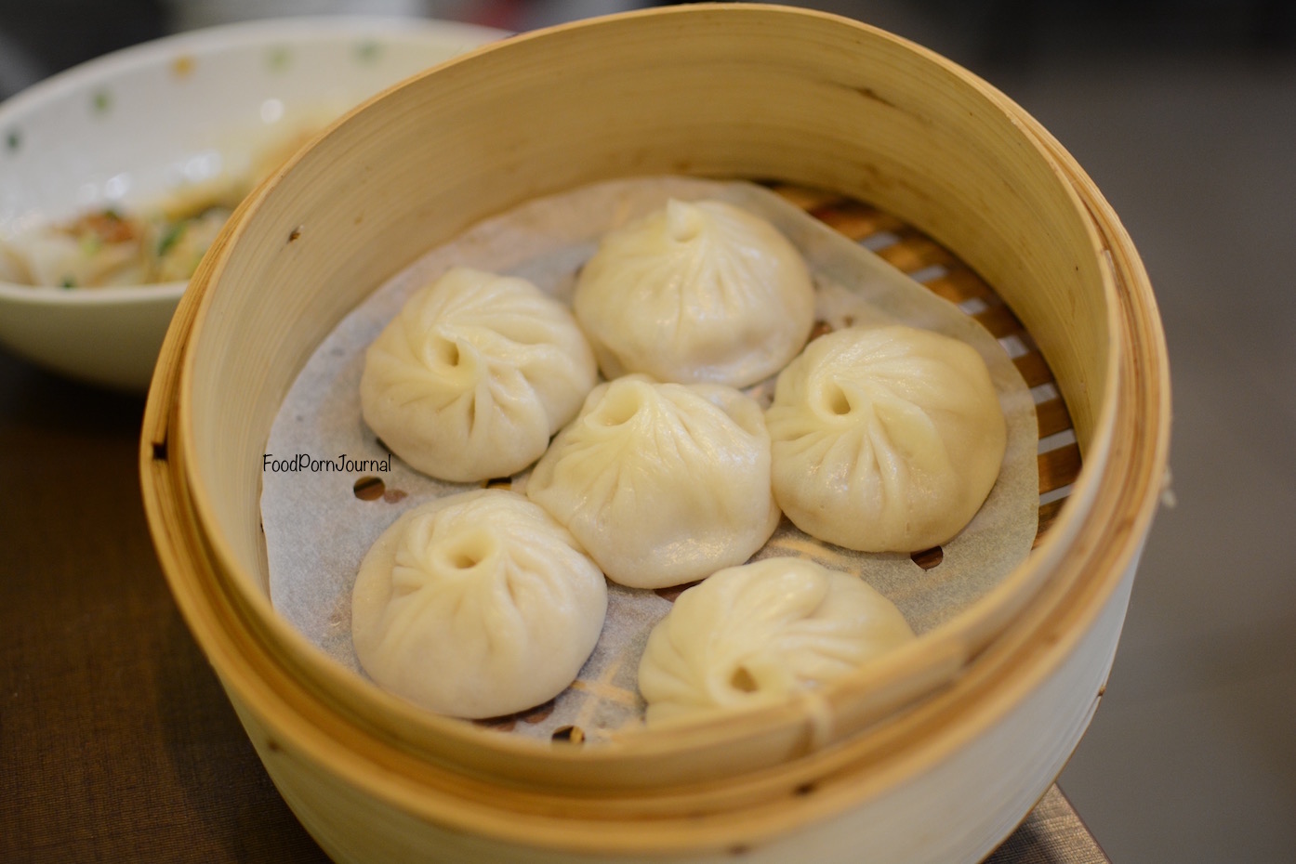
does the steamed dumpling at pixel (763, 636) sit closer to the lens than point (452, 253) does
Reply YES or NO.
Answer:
YES
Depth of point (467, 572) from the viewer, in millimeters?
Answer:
Approximately 273 millimeters
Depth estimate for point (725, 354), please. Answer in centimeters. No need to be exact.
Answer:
Approximately 32 centimeters
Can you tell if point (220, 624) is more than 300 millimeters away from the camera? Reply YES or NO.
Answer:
NO
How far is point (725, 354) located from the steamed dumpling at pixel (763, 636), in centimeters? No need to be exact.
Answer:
Approximately 9 centimeters
